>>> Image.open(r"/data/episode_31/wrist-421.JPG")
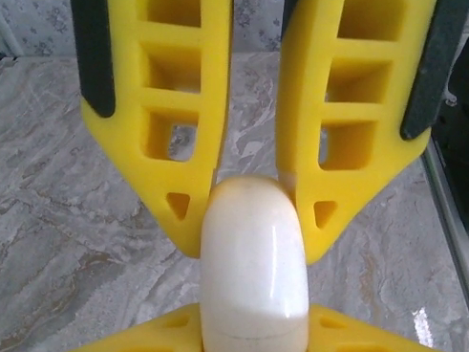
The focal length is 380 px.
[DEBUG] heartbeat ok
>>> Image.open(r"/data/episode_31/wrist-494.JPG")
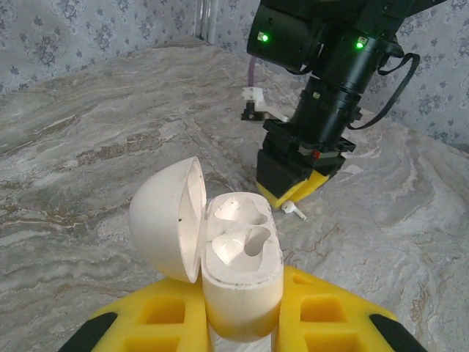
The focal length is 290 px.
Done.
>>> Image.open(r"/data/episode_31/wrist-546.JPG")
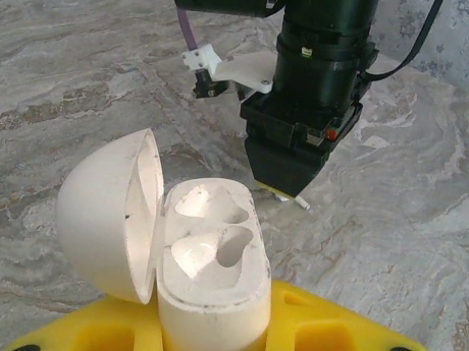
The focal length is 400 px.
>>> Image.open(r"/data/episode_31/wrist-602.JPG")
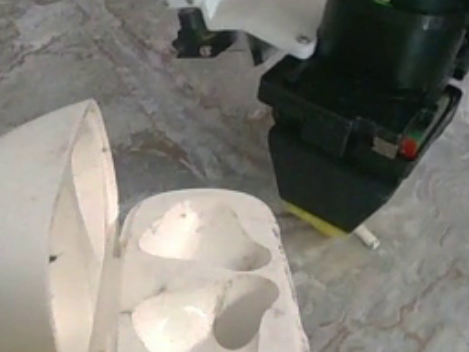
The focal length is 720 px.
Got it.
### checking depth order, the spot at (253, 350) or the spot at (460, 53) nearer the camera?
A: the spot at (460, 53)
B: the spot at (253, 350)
B

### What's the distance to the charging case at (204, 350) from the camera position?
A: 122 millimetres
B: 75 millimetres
B

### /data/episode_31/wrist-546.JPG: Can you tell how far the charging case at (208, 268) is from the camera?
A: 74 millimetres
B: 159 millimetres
A

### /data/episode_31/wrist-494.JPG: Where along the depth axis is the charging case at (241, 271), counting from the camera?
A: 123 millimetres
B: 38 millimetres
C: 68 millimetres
C

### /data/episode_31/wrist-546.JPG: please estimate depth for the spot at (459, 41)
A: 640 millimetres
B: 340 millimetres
A

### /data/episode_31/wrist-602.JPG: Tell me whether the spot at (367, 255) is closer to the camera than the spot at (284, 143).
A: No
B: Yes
A

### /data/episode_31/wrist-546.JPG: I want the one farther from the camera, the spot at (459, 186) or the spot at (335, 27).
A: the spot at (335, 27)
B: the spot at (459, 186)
B

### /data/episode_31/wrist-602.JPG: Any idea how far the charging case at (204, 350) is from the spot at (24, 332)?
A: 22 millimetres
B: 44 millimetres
A

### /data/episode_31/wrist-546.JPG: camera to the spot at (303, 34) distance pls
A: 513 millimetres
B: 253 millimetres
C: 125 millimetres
B

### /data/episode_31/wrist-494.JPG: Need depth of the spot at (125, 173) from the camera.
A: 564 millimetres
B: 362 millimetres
B

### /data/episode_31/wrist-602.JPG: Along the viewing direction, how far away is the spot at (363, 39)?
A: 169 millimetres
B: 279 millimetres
B

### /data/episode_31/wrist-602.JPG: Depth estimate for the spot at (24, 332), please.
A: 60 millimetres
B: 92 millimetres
A

